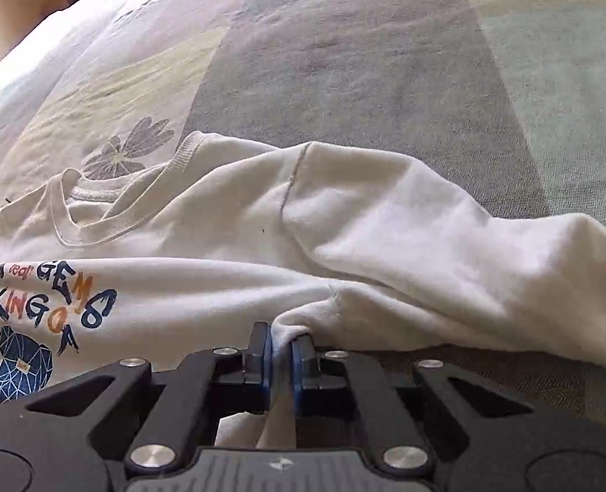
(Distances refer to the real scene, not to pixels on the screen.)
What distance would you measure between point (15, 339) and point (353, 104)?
0.839 feet

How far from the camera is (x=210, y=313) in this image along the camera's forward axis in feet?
0.564

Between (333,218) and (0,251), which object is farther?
(0,251)

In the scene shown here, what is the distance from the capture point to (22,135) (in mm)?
495

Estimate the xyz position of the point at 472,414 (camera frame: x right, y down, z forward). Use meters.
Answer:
(0.029, 0.029, 0.066)

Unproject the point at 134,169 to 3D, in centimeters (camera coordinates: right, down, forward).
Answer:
(-13.4, -6.0, 31.8)

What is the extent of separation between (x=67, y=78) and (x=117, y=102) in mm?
237

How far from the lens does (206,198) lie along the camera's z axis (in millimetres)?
234

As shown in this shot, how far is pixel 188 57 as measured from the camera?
0.405 metres

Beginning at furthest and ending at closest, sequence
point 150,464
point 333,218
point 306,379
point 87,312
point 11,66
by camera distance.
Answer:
point 11,66 → point 87,312 → point 333,218 → point 306,379 → point 150,464

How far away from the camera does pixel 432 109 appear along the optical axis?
0.773 feet

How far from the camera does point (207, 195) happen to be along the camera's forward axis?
9.20 inches

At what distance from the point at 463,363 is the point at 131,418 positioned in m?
0.111

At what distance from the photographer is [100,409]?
6.5 centimetres

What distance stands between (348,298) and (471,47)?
0.214 m

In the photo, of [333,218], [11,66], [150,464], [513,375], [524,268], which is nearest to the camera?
[150,464]

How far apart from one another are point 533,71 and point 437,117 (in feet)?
0.253

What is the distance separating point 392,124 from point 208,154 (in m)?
0.114

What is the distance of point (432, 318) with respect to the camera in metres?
0.136

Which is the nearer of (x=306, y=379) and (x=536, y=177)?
(x=306, y=379)

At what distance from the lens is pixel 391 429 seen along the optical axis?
64 mm

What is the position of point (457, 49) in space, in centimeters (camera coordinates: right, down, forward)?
(10.8, -13.5, 26.1)
